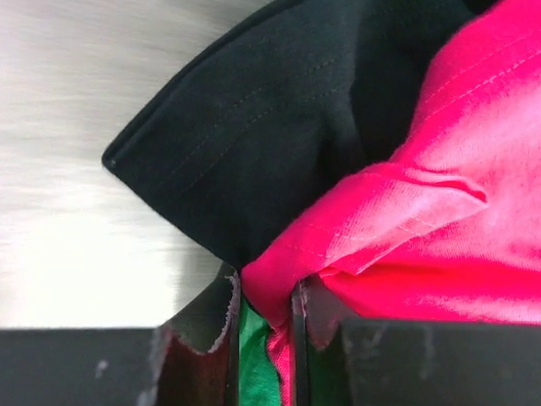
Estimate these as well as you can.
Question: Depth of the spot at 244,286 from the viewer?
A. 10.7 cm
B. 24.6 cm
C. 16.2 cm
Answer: A

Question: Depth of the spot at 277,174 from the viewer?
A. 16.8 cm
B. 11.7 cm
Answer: A

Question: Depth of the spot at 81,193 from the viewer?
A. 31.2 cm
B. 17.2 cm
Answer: B

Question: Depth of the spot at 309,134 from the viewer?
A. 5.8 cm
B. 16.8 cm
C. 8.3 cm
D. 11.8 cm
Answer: B

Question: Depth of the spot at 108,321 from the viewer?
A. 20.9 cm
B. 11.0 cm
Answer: A

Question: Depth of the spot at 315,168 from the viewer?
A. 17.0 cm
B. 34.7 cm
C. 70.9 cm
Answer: A

